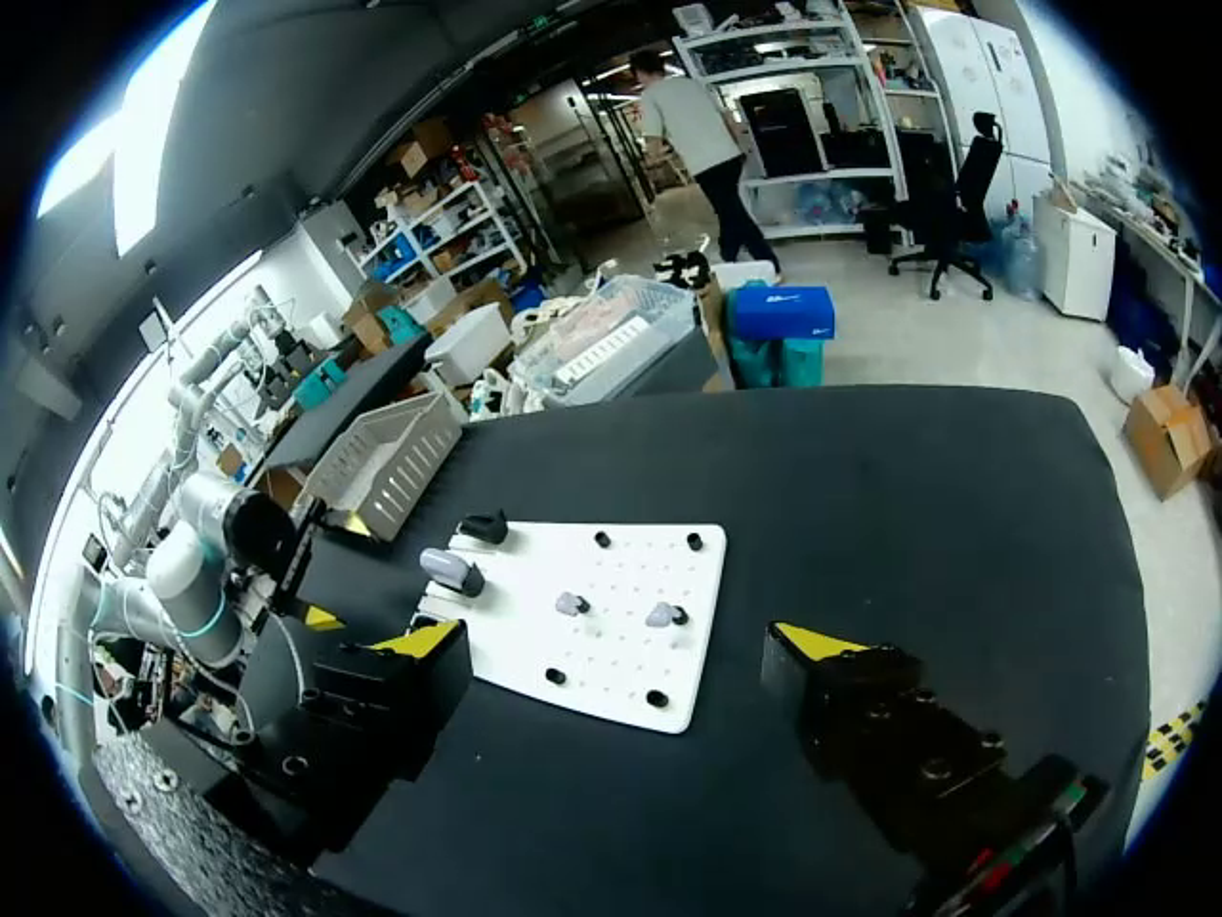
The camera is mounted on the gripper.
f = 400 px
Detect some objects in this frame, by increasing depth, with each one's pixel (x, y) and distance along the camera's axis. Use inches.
1. gray plastic peg: [569, 604]; 10.8 in
2. white pegboard: [558, 616]; 12.1 in
3. gray plastic peg: [445, 568]; 12.7 in
4. beige plastic basket: [380, 467]; 18.8 in
5. clear plastic bin: [592, 352]; 33.3 in
6. blue box: [757, 312]; 44.7 in
7. cardboard box: [487, 291]; 107.3 in
8. cardboard box: [361, 319]; 110.7 in

